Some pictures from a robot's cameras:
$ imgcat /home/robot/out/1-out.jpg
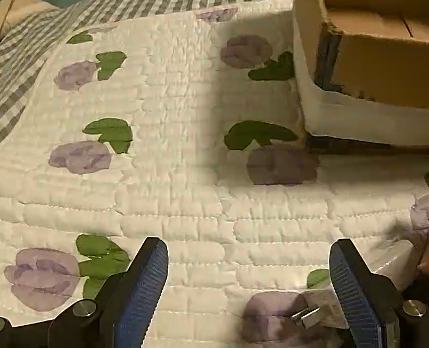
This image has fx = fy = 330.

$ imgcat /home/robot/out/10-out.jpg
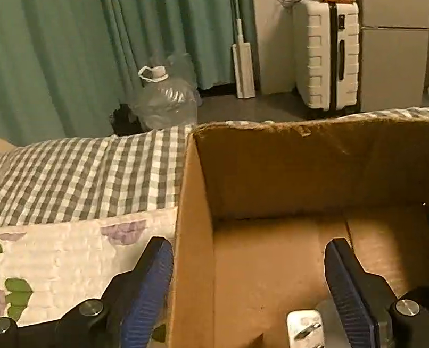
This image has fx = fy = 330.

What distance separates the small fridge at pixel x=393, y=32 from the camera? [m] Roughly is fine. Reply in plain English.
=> The small fridge at pixel x=393, y=32 appears at a camera distance of 1.39m.
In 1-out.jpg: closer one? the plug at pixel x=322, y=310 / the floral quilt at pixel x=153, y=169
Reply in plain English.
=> The nearer to the camera, of the plug at pixel x=322, y=310 and the floral quilt at pixel x=153, y=169, is the plug.
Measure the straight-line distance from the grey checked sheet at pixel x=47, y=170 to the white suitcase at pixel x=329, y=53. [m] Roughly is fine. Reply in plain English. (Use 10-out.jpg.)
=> distance from the grey checked sheet at pixel x=47, y=170 to the white suitcase at pixel x=329, y=53 is roughly 1.47m
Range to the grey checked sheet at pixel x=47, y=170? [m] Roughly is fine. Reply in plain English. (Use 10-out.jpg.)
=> From the lens, the grey checked sheet at pixel x=47, y=170 is about 0.40m away.
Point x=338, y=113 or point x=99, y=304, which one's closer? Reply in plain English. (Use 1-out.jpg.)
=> Looking at point x=99, y=304 and point x=338, y=113, what sits nearer the lens is point x=99, y=304.
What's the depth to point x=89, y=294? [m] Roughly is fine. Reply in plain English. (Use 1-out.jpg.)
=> The camera sees point x=89, y=294 at a depth of 0.16m.
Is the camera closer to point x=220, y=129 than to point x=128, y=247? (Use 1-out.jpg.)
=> Nope
